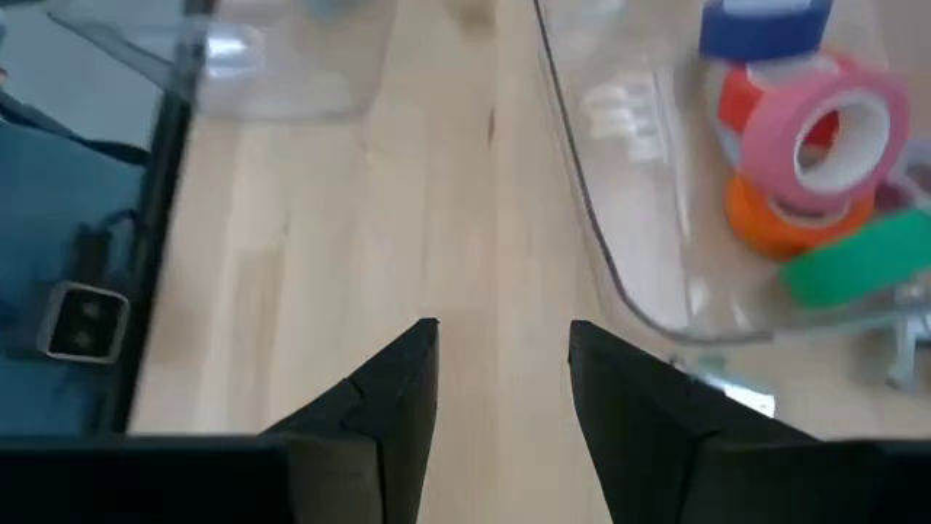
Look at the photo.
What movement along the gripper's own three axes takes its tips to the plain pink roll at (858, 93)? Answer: 157 millimeters to the right / 52 millimeters up / 114 millimeters forward.
